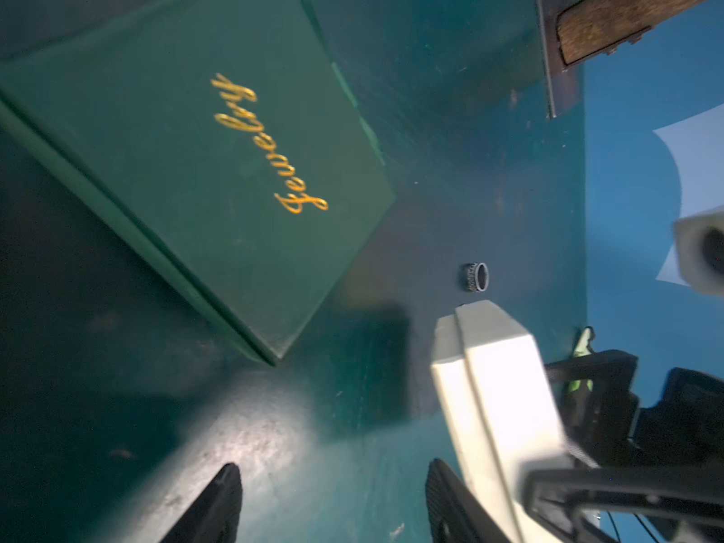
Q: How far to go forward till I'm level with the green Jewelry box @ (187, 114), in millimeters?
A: Around 23 millimeters
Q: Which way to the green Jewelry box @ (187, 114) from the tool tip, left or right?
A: Left
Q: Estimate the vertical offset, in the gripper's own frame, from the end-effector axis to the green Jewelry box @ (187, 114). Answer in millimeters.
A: Up 90 millimeters
